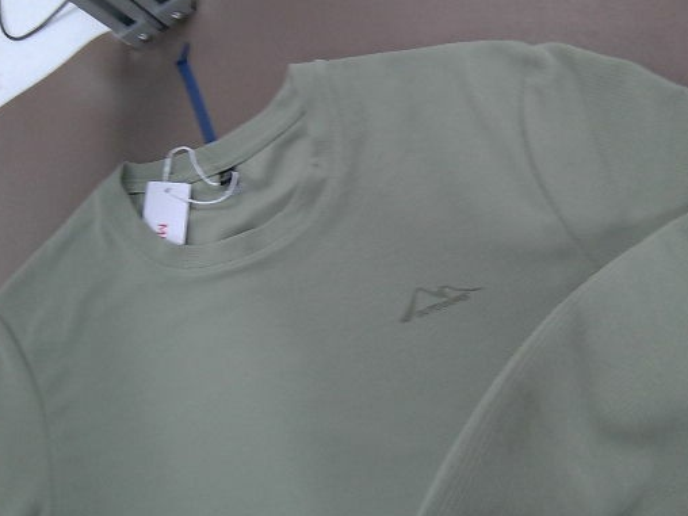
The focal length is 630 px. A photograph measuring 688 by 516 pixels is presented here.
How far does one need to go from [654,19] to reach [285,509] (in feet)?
1.31

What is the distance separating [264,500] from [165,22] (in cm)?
37.0

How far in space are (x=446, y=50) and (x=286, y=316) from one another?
215 millimetres

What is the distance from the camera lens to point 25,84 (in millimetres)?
701

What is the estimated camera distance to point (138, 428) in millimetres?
476

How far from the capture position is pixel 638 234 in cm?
37.7

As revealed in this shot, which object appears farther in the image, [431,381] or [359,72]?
[359,72]

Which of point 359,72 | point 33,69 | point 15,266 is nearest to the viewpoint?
point 359,72

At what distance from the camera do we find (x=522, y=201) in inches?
15.81

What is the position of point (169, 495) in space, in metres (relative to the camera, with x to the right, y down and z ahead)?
(-0.129, 0.175, 0.459)

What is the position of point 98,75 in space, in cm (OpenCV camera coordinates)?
(-20.5, -15.2, 53.0)

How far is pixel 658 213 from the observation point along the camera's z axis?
37.5cm

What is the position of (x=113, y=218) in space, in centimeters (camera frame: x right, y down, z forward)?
(-18.6, -3.1, 50.8)

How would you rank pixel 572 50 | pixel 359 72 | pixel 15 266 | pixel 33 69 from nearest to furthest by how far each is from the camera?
pixel 572 50
pixel 359 72
pixel 15 266
pixel 33 69

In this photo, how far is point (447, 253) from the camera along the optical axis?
1.355ft

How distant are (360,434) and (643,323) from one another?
0.19 metres

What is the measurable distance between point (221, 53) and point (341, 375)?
265 mm

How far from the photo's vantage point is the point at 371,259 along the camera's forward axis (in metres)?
0.43

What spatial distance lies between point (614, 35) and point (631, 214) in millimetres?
115

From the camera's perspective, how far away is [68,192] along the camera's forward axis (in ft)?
1.73

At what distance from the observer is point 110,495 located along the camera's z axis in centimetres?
47.6

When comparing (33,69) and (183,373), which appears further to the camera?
(33,69)

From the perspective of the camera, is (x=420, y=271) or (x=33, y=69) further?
(x=33, y=69)
